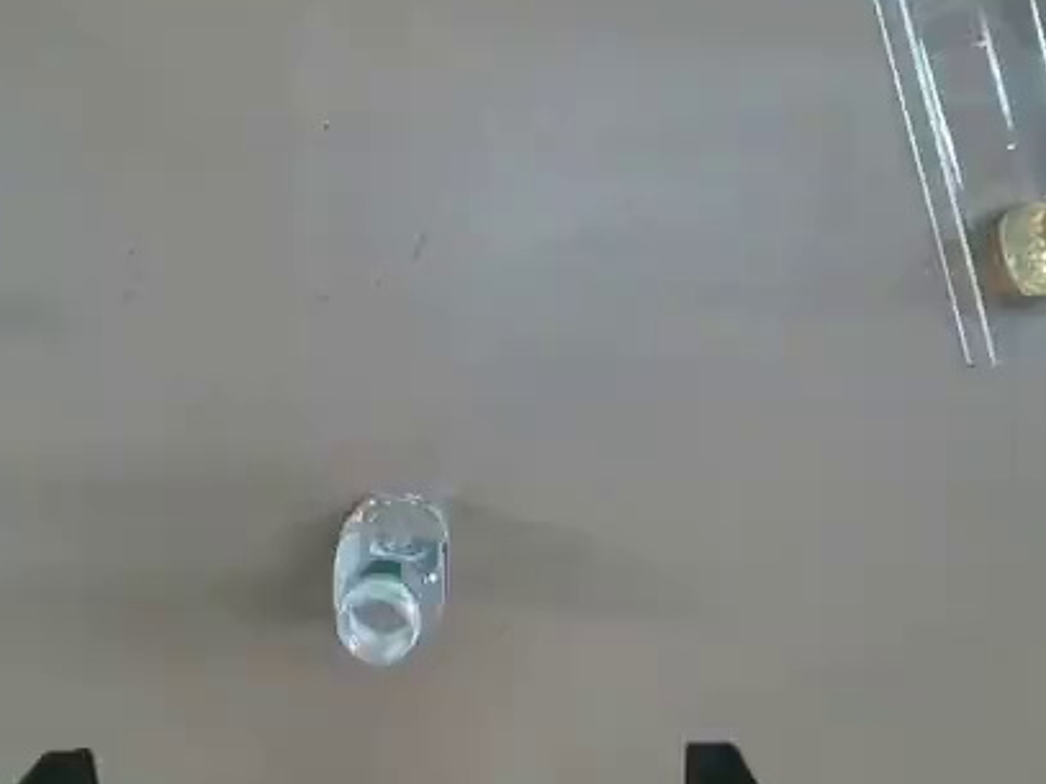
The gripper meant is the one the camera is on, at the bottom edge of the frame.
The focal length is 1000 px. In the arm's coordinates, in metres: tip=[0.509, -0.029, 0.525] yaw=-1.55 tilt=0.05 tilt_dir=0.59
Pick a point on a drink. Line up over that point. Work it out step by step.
Drink: at (391, 541)
Spot straight below the gripper: (465, 423)
Gap right in the image: about -0.040 m
Gap up in the image: about -0.055 m
Image right, in the arm's axes = (cos(yaw), sin(yaw)) = (cos(-1.55), sin(-1.55)) = (0.021, -1.000)
Image up, in the arm's axes = (-sin(yaw), cos(yaw)) = (1.000, 0.021)
Move = gap right * image right + gap up * image up = -0.040 * (0.021, -1.000) + (-0.055) * (1.000, 0.021) = (-0.056, 0.039) m
Target = tip + move = (0.509, -0.029) + (-0.056, 0.039) = (0.453, 0.010) m
Length of the move = sqrt((-0.056)^2 + 0.039^2) = 0.068 m
Lined up before the move (within 0.02 m)? 0.068 >= 0.02, so no
